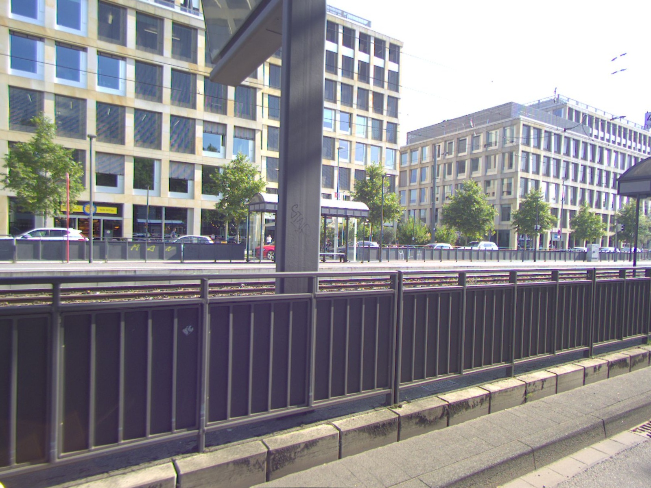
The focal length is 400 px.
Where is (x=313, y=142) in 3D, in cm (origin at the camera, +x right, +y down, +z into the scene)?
(-8, -64, 264)

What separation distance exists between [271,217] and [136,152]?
33452mm

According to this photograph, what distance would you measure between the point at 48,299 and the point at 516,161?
62868 millimetres

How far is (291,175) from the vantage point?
260 centimetres

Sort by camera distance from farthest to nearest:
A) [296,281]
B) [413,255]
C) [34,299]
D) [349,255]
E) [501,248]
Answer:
[501,248]
[413,255]
[349,255]
[34,299]
[296,281]

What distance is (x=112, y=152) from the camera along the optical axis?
30.9 meters

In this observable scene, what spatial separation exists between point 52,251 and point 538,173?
65.5 meters

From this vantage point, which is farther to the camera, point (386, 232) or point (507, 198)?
point (507, 198)

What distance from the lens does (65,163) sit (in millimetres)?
22878

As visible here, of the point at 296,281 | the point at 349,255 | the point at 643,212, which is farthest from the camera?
the point at 643,212

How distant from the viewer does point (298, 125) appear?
263 centimetres

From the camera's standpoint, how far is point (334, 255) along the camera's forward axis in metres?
20.9

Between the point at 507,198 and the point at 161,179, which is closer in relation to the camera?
the point at 161,179

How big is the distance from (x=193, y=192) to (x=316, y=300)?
99.4 feet

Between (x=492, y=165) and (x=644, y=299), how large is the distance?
62.3 meters

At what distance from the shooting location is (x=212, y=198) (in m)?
35.2

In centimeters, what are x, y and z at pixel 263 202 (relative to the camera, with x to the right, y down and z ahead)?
(-260, -166, 1669)

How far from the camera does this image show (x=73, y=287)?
10.2 metres

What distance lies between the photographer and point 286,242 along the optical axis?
2.62 meters

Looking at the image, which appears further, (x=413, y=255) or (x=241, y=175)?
(x=241, y=175)

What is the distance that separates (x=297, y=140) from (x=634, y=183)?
28.3 feet

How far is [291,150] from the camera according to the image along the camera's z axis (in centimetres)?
260

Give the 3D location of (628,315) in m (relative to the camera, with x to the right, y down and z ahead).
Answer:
(3.81, 0.87, 5.21)
